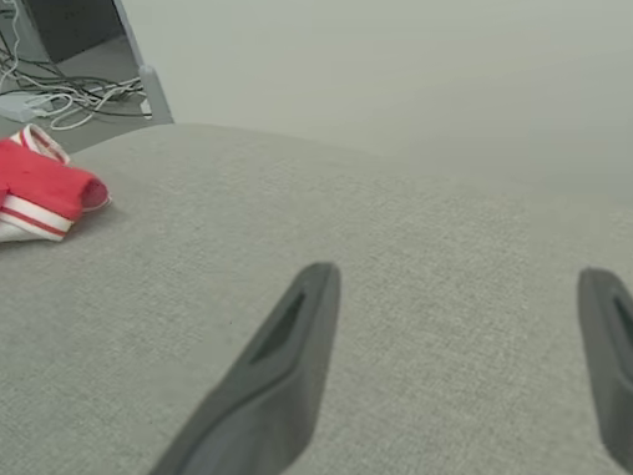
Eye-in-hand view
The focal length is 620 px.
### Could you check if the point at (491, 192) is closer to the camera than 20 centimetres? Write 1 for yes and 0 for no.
0

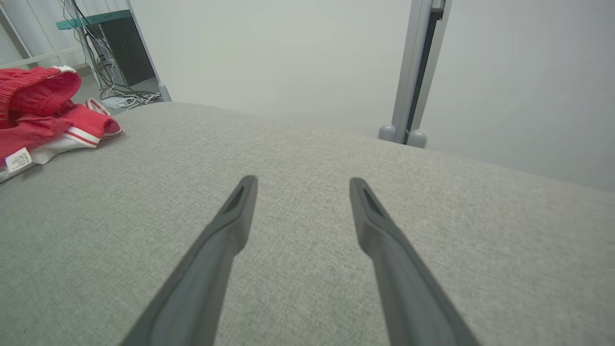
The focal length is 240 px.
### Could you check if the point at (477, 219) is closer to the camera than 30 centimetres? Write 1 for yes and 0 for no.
1

